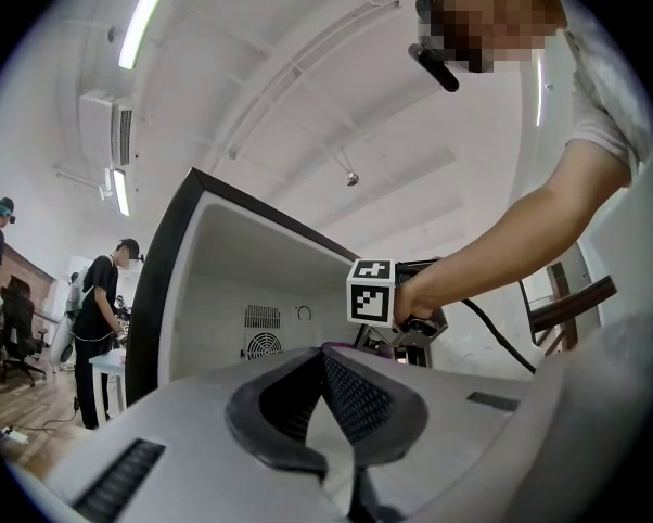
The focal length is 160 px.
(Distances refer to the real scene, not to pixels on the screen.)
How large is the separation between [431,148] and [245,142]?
10.186ft

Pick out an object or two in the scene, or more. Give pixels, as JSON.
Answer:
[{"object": "person", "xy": [100, 310]}]

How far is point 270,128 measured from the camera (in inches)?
76.01

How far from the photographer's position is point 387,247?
4682 millimetres

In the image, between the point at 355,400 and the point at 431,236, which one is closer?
the point at 355,400

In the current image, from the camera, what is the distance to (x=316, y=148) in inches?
92.17

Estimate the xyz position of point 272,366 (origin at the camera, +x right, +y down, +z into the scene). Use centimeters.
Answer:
(-2.8, 5.5, 7.4)

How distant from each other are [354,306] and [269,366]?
16.9cm

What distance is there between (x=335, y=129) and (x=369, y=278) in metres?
2.75

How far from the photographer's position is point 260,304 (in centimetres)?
34.6

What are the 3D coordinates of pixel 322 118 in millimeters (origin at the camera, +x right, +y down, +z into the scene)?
(-37, -2050, 1914)

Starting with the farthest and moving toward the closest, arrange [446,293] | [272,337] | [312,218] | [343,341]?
[312,218] > [343,341] > [272,337] > [446,293]

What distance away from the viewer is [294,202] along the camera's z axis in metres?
3.36

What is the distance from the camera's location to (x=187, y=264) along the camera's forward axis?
106mm

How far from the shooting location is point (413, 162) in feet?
8.54

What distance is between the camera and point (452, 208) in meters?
3.50

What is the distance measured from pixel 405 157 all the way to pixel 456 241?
3248 mm

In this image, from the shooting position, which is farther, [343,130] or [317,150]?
[317,150]
